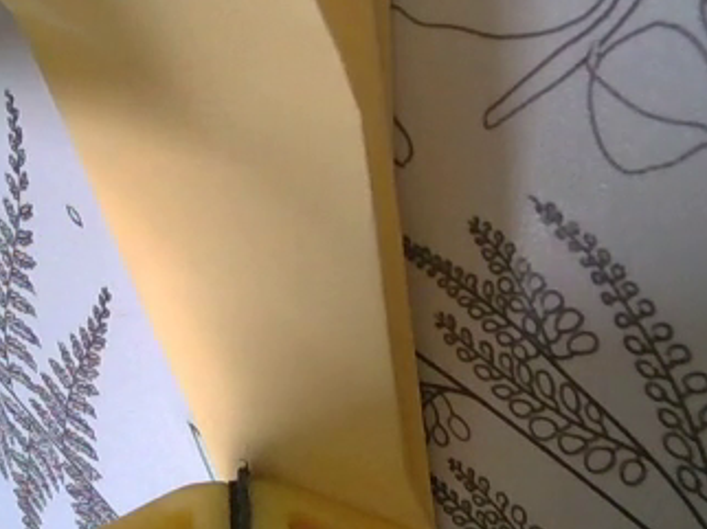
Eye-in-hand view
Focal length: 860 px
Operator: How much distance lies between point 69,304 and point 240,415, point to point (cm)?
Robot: 3.3 centimeters
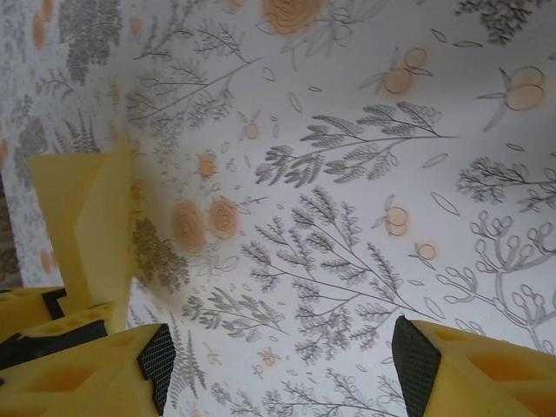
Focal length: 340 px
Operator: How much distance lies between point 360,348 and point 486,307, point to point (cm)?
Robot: 6.7 centimeters
